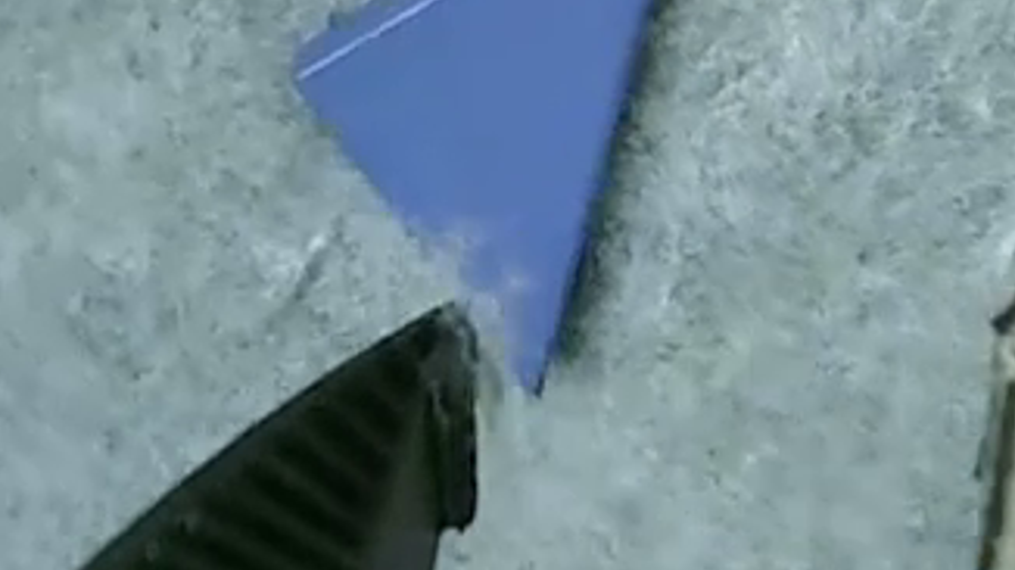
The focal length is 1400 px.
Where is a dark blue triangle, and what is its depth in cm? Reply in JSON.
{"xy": [474, 88], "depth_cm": 14.6}
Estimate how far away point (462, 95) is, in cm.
14.7
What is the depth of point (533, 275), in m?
0.16
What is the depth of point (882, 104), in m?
0.15
